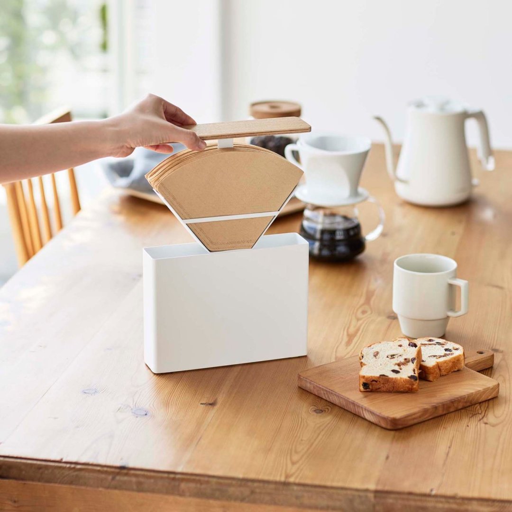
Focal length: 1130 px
(1) I'd like the real length of the white plastic box, please. (in m)
Solution: 0.20 m.
(2) I'd like the real length of the glass coffee server, please. (in m)
Solution: 0.12 m.
(3) Could you tell me the width of the white kettle @ (436, 153)? (in m)
Solution: 0.22 m.
(4) How wide do my fingers need to spread to hold the slice of raisin bread @ (390, 366)? (in m)
Solution: 0.07 m.
